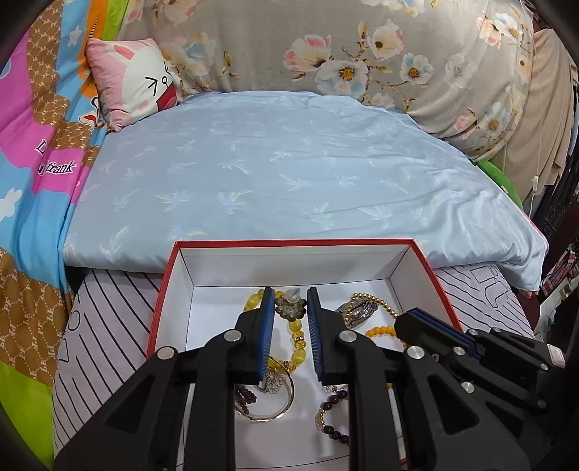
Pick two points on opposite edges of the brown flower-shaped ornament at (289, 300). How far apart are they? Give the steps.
True size: about 1.9 cm
Edge pixels: (288, 289), (293, 321)
Size in pixels = sqrt((293 - 288)^2 + (321 - 289)^2) = 32 px
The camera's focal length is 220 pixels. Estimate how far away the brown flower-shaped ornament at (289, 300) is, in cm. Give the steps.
Depth = focal length * true size / size in pixels = 220 * 1.9 / 32 = 13.1 cm
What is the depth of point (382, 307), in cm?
21.7
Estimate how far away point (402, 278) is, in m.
0.221
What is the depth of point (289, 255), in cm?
19.5
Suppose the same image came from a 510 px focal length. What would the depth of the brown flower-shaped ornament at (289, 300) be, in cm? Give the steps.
Depth = focal length * true size / size in pixels = 510 * 1.9 / 32 = 30.3 cm
